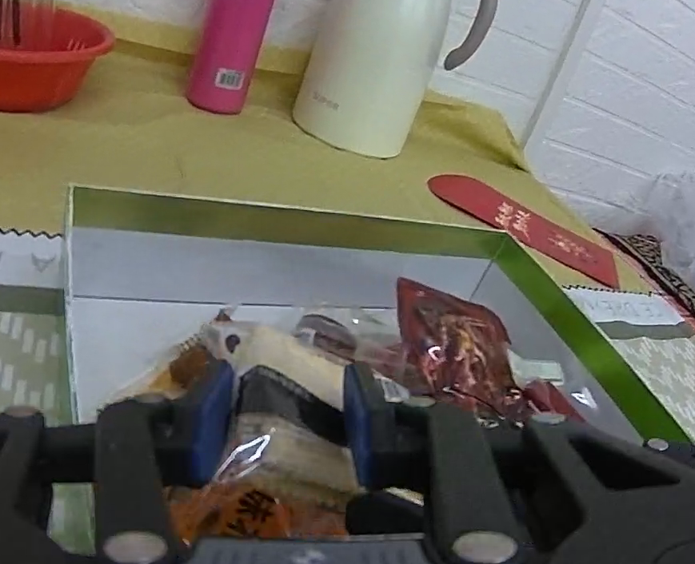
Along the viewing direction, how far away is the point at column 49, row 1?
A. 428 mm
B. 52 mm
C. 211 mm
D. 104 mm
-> A. 428 mm
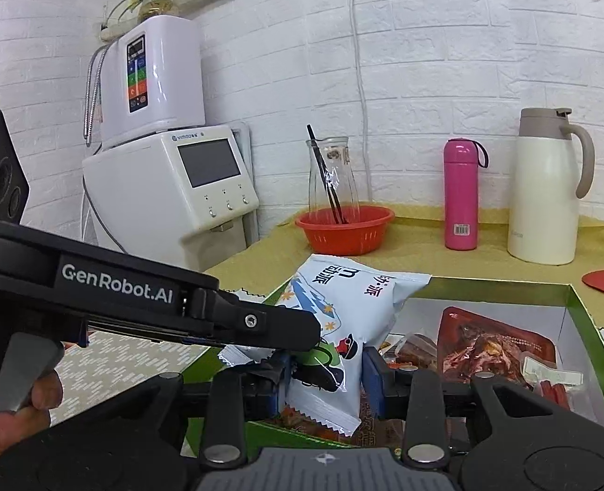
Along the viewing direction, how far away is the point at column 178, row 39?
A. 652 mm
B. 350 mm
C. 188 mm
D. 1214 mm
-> A. 652 mm
